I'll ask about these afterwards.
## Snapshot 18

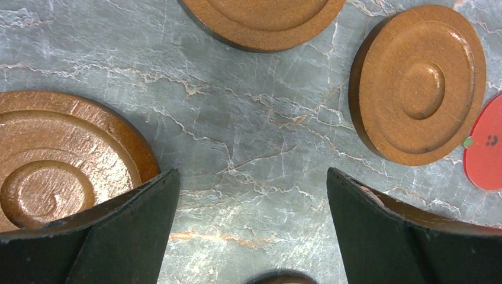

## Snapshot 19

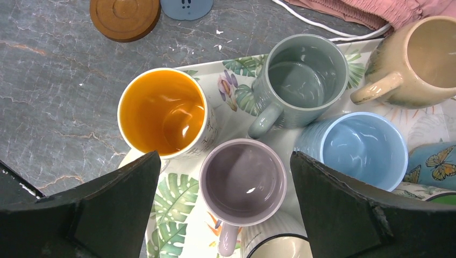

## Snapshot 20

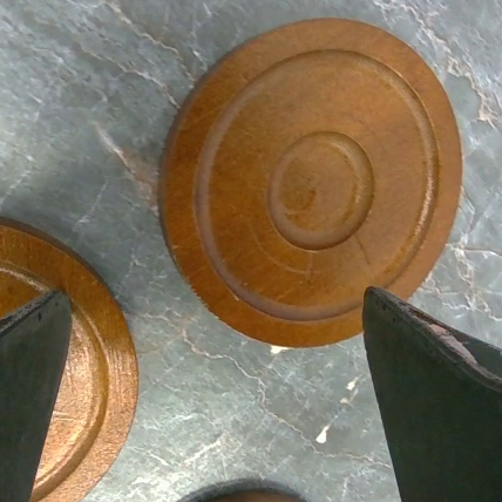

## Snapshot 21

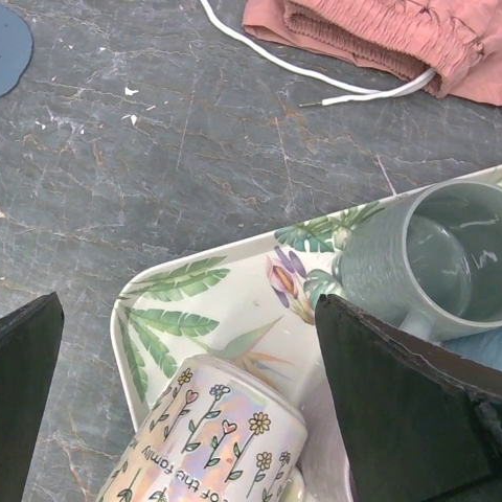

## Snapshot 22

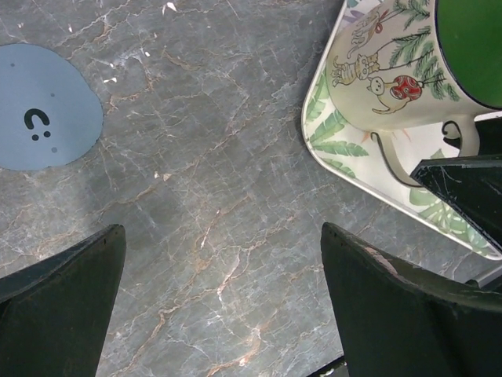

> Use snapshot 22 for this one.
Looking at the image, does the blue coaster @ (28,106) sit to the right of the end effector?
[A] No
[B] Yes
[A]
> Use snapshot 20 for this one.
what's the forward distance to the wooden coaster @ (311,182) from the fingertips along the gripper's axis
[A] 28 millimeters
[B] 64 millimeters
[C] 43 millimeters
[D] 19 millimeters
[C]
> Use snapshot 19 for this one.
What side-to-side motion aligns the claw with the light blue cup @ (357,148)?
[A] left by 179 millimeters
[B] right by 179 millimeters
[B]
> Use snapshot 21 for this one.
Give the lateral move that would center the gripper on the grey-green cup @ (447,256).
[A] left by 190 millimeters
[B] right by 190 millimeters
[B]
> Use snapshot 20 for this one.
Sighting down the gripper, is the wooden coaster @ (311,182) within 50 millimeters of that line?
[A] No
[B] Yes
[B]
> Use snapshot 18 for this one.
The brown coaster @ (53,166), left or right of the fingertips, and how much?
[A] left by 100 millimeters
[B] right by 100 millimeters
[A]
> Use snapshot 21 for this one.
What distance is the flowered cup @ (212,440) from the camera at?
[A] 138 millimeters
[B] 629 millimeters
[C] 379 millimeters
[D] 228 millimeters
[D]
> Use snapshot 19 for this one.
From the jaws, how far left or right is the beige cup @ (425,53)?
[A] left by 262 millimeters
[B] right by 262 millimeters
[B]
